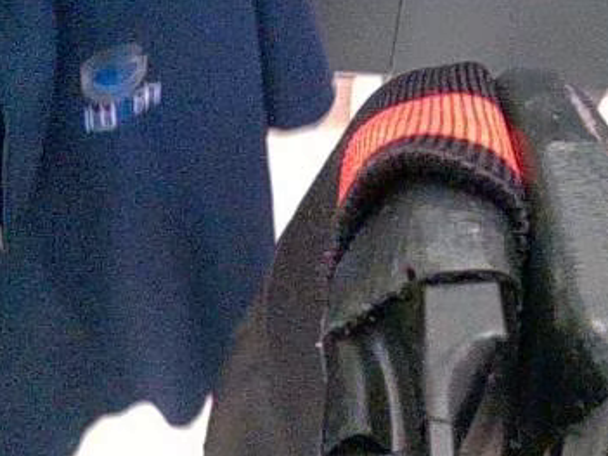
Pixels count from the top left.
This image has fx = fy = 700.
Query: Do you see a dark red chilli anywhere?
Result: no
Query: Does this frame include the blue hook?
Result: no
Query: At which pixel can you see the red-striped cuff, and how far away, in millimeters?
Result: (x=421, y=134), 62 millimetres
